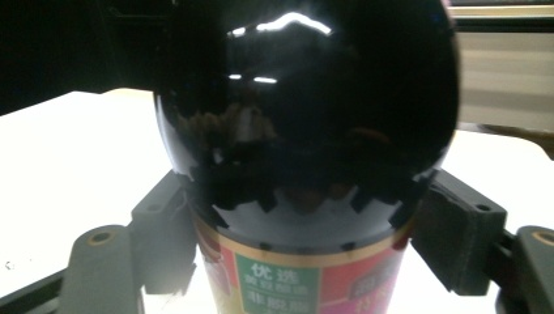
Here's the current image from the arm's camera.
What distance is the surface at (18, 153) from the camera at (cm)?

36.3 centimeters

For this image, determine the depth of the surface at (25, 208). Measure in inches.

10.5 inches

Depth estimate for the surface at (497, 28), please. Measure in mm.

843 millimeters

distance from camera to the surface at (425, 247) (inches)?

3.3 inches

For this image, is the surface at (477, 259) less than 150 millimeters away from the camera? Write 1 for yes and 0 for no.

1

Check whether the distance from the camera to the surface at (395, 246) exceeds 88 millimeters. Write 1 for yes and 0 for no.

0

